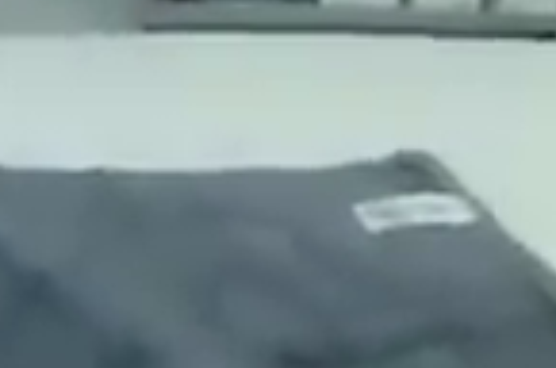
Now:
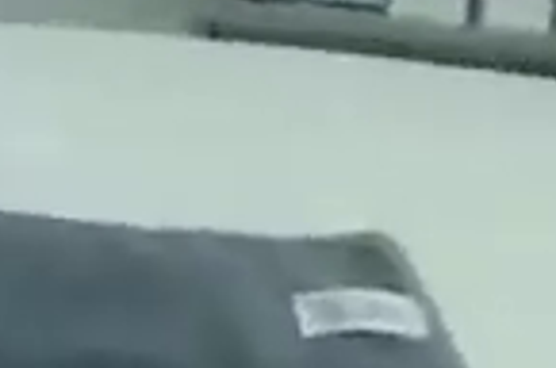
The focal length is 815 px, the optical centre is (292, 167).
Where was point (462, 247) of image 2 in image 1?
[467, 167]
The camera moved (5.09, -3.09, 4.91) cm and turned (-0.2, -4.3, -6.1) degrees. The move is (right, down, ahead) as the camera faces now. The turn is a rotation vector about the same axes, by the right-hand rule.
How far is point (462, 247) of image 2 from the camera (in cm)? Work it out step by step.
In image 1: (467, 167)
Lens distortion: small
Without the rotation = (467, 167) rotated by (0.2, 4.3, 6.1) degrees = (531, 186)
Shift in x = 531 - 462 = 69 px
Pixels from centre = 531 - 292 = 239 px
Depth = (focal length * move right - pixels from centre * move ahead) / shift = (815 * 5.09 - 239 * 4.91) / 69 = (4148.35 - 1173.49) / 69 = 2974.86 / 69 = 43.1 cm
